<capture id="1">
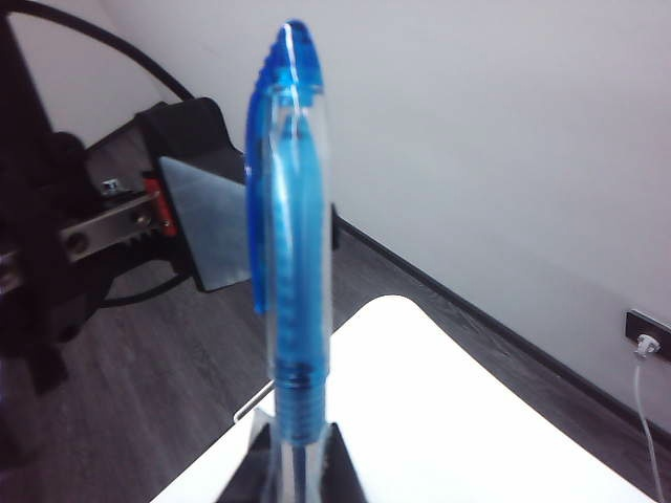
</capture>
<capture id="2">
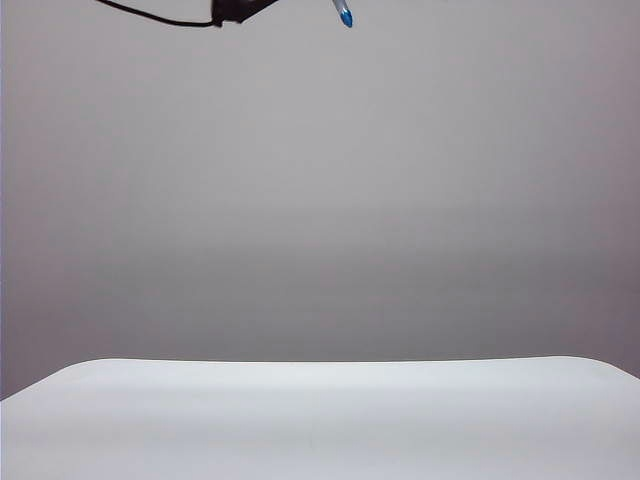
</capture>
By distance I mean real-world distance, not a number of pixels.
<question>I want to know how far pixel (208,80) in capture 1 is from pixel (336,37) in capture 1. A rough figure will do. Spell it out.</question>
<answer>Four feet.</answer>
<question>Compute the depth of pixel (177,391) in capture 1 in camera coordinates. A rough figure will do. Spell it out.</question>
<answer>Five feet.</answer>
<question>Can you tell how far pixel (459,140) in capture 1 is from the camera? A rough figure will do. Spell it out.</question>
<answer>Three feet.</answer>
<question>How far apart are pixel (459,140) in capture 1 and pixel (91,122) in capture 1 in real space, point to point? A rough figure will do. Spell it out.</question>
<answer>Eight feet.</answer>
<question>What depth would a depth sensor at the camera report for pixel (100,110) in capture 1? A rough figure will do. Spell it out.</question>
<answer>Nine feet.</answer>
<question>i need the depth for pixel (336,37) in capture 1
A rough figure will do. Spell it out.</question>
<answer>Three feet.</answer>
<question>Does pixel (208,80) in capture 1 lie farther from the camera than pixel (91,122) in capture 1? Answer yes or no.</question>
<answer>No.</answer>
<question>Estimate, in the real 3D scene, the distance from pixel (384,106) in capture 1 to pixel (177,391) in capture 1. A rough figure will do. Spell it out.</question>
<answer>Four feet.</answer>
